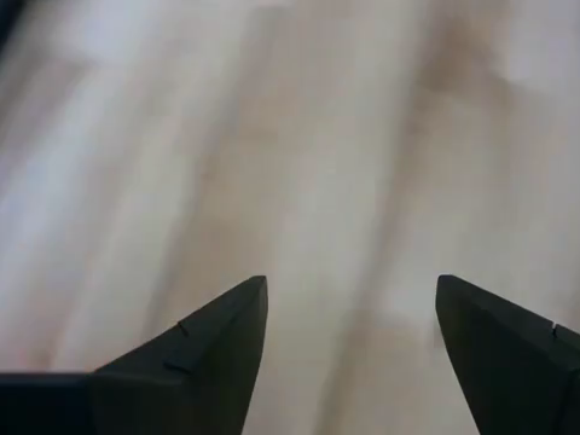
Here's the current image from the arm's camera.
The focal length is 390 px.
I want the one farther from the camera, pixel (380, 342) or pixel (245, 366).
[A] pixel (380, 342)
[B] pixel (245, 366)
A

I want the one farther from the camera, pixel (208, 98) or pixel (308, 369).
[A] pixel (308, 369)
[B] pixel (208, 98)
B

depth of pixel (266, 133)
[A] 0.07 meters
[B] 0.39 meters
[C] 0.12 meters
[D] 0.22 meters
D

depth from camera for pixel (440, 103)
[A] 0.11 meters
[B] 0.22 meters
B

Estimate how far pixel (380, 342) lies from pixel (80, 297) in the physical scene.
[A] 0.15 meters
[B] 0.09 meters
A

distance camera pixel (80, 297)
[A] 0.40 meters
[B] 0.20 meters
B

